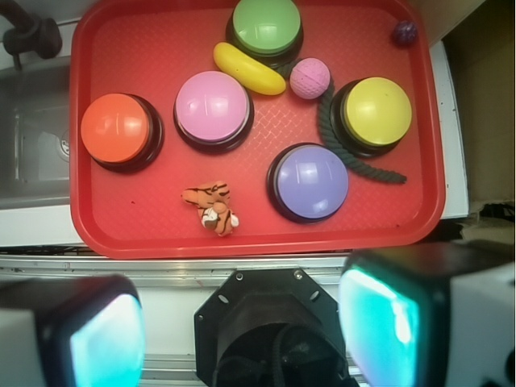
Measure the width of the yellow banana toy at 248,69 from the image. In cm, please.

About 2.9 centimeters, judging by the image.

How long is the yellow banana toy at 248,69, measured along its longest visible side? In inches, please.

Around 3.4 inches, longest side.

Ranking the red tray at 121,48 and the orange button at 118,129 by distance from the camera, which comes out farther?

The red tray is the farther one.

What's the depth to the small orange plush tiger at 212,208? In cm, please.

It's about 26.5 centimeters away.

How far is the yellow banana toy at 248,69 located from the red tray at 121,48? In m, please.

0.158 meters

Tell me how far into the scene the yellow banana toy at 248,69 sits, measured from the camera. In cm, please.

The yellow banana toy at 248,69 sits about 27.3 centimeters away.

